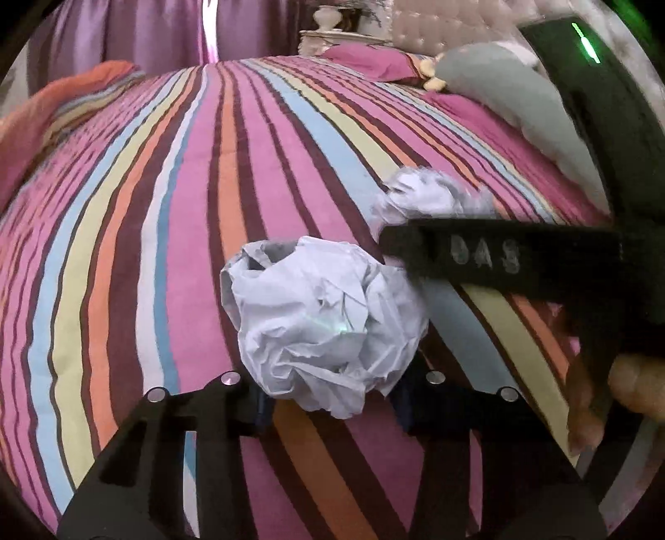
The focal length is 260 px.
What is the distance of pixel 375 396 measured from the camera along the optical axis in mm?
105

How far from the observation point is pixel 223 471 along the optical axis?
0.04m

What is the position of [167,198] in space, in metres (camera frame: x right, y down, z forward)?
(-0.128, -0.056, 0.163)

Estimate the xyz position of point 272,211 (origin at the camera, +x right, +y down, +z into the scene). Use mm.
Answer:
(-41, -40, 167)

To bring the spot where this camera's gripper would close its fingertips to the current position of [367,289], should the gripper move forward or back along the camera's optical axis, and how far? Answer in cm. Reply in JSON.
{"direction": "back", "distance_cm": 4.7}

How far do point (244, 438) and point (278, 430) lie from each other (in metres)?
0.02

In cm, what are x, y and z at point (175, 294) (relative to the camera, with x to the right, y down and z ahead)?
(-8.6, 1.3, 12.1)

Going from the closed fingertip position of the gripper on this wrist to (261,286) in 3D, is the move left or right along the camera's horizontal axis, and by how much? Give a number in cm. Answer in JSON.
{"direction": "left", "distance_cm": 2.2}

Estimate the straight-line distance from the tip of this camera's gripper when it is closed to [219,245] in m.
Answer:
0.09

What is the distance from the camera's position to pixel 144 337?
10.3 centimetres

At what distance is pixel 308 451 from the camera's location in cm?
8.7

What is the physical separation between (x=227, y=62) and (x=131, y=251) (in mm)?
1014

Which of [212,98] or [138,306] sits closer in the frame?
[138,306]

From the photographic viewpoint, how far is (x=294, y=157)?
0.21m

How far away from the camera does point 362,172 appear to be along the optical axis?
212 mm

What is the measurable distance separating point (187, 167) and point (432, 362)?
0.791 feet

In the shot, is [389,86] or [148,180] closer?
[148,180]

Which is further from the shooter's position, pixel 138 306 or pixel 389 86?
pixel 389 86

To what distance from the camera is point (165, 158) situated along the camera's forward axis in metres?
0.20

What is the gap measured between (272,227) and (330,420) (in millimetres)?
117

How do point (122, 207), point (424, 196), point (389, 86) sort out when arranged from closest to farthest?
point (424, 196) → point (122, 207) → point (389, 86)

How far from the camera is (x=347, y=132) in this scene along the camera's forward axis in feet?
0.86

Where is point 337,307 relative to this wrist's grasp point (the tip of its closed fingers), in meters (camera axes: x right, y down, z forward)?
(0.002, -0.024, -0.055)

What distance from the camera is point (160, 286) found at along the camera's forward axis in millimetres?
122

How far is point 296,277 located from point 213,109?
35.8 centimetres

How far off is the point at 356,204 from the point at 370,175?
0.05 m

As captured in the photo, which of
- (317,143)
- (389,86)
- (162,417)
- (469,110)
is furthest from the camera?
(389,86)
